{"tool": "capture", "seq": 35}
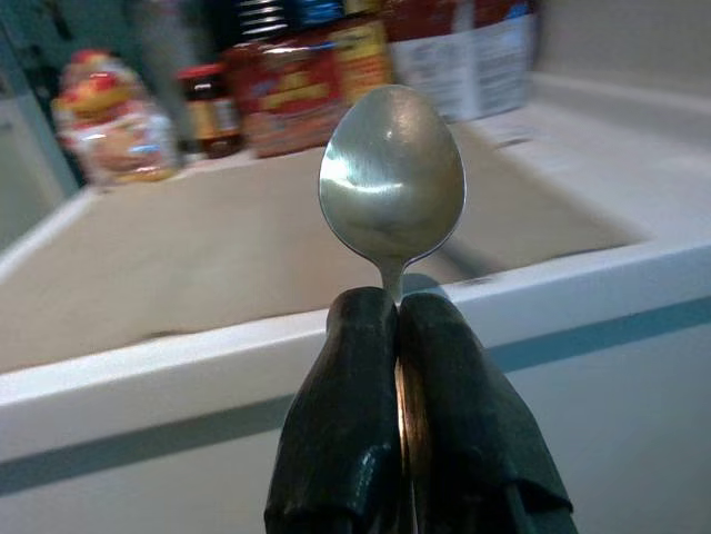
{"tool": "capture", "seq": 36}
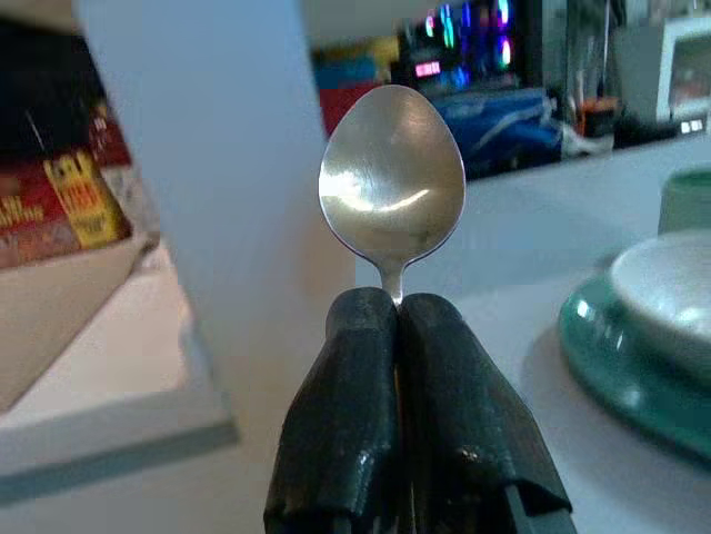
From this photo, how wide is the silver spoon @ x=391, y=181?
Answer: 1.8 inches
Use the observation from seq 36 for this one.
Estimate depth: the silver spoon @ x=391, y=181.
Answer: 5.1 inches
